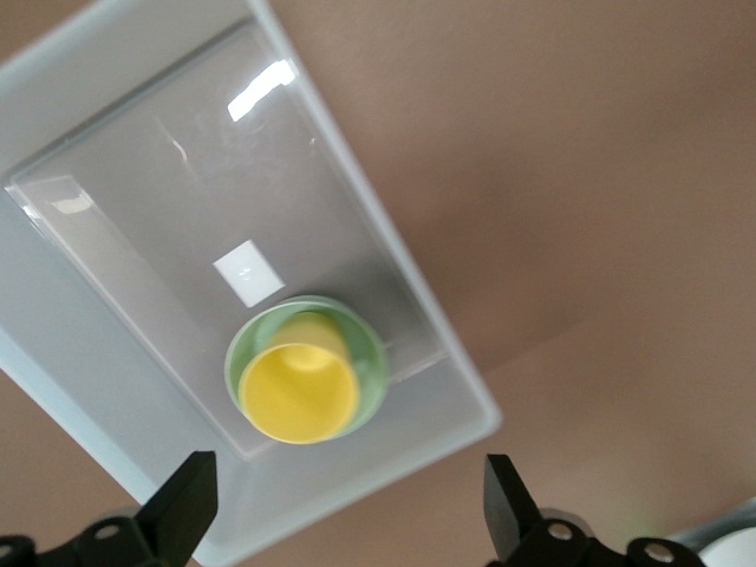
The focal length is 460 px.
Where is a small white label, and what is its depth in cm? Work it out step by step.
Pixel: (249, 273)
Opposite edges: (231, 251), (265, 296)
Apparent size = √((265 − 231)² + (296 − 251)²) = 56 px
Actual size ≈ 4.4 cm
Depth = focal length × actual size ÷ apparent size = 460 × 4.4 ÷ 56 = 36.1 cm
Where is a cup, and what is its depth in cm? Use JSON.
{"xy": [297, 392], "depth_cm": 33.1}
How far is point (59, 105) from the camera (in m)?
0.274
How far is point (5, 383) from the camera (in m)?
0.379
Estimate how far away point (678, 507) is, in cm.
47.5
